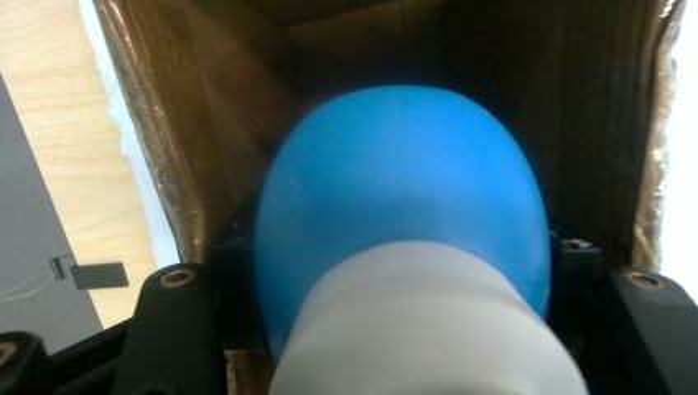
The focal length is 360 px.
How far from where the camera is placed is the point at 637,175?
0.073m

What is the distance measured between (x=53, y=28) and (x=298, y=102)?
18.0 cm

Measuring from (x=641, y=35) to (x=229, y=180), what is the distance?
0.088 m

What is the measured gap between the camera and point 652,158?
70mm

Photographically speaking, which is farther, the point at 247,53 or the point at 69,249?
the point at 69,249

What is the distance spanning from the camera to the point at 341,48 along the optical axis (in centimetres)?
21.5

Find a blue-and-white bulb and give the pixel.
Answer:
[404,229]

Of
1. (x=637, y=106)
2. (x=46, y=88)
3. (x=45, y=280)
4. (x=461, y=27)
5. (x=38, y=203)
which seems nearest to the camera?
(x=637, y=106)

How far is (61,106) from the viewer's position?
253 mm

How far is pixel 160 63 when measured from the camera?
0.242 feet

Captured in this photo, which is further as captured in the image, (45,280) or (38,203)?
(45,280)

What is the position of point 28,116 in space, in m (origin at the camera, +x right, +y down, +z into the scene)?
(-0.234, -0.060, 0.258)

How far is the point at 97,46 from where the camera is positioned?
0.234 m

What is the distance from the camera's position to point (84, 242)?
28.5cm

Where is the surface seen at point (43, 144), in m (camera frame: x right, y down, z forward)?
(-0.227, -0.040, 0.263)

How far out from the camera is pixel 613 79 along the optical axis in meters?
0.074

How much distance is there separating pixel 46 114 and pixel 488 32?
29.7 centimetres

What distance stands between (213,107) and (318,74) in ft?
0.444
